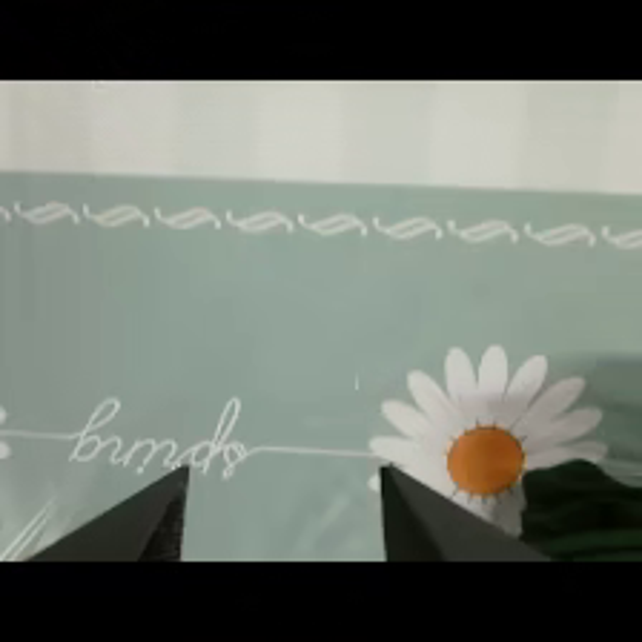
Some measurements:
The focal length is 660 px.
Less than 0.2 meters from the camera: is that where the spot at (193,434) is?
No
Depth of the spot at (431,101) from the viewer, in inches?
11.9 inches
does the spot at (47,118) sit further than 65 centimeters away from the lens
No
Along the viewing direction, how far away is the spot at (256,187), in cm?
31.9 centimeters
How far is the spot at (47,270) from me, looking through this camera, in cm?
33.9 centimeters
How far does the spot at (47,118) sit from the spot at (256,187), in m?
0.106 meters
